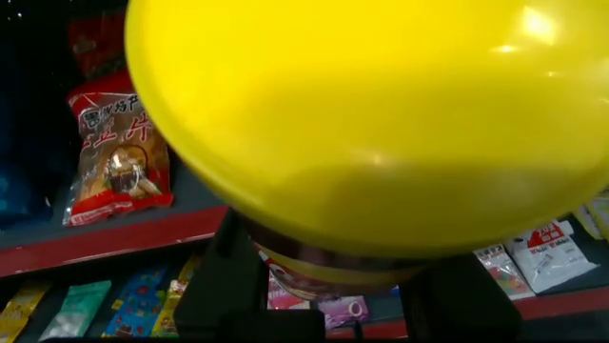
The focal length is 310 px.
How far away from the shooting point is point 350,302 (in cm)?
66.7

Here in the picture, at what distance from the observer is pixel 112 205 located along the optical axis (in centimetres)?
45.9

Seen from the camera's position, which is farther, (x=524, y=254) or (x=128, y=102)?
(x=524, y=254)

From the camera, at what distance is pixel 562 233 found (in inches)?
25.92

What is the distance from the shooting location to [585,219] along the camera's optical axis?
2.283ft

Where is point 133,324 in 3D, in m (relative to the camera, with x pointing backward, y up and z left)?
(-0.772, -0.364, 0.432)

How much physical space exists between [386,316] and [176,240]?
459 mm

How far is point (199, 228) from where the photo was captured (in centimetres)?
42.4

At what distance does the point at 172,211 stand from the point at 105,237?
0.376 ft

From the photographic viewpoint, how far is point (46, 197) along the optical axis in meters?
0.568

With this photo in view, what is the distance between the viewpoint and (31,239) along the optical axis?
18.96 inches

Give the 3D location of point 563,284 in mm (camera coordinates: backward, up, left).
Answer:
(-620, -210, -515)

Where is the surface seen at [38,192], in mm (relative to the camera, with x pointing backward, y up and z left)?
(-557, -25, 486)

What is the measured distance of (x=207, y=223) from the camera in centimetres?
42.1

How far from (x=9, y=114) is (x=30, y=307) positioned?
25.60 inches

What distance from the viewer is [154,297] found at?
809mm

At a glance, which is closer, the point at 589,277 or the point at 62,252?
the point at 62,252

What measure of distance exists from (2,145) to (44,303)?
625 millimetres

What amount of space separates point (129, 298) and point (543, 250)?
99.8 centimetres

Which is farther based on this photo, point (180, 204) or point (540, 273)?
point (540, 273)

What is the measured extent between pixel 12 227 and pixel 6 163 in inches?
4.22
